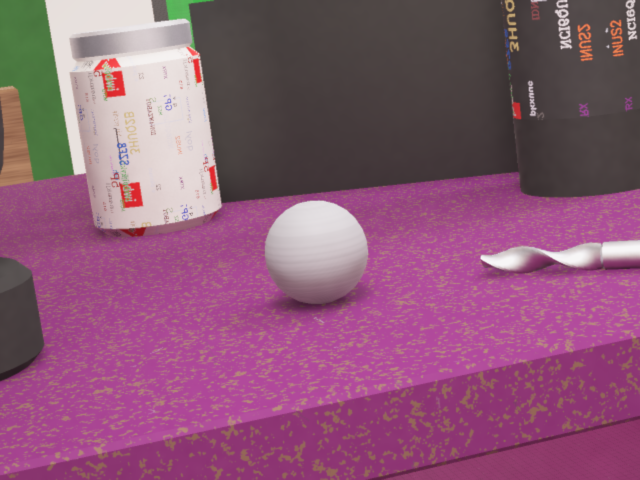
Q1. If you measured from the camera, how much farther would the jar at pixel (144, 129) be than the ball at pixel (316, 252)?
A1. 20.8 centimetres

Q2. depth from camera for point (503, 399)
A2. 40.5 centimetres

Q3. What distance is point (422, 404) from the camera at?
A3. 39.8 centimetres

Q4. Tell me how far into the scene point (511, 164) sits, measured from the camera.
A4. 75.8 centimetres

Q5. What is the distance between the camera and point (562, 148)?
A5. 65.4 centimetres

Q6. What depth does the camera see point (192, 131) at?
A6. 70.6 centimetres

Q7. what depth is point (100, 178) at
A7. 70.6 centimetres

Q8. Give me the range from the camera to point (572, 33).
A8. 63.9 centimetres

